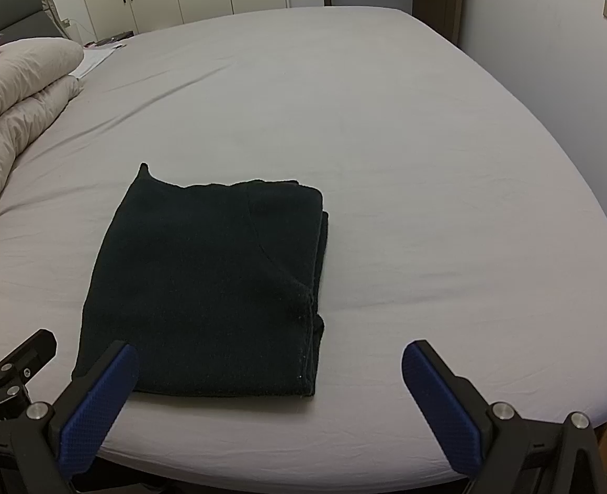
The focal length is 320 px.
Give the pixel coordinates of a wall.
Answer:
(583,95)

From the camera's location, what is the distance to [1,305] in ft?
1.042

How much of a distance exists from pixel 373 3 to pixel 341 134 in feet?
10.872

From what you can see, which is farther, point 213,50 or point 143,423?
point 213,50

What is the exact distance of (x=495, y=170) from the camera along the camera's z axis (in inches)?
17.39

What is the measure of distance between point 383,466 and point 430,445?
0.043 m

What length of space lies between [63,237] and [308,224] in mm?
376

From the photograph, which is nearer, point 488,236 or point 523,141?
point 488,236

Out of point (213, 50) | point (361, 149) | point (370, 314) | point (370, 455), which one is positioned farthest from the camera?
point (213, 50)

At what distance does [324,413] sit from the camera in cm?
24.6

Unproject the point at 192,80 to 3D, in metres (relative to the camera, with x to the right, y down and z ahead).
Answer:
(-0.270, -0.422, 0.707)

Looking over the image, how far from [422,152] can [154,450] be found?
51.5 cm

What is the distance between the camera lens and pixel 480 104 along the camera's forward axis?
1.898ft

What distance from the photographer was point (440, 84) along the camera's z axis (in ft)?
2.080

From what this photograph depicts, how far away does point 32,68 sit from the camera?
1.789 ft

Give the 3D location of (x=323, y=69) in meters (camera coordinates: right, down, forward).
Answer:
(0.057, -0.423, 0.692)

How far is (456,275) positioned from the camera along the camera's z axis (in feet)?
1.068

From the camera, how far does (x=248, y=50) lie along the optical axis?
0.834 meters
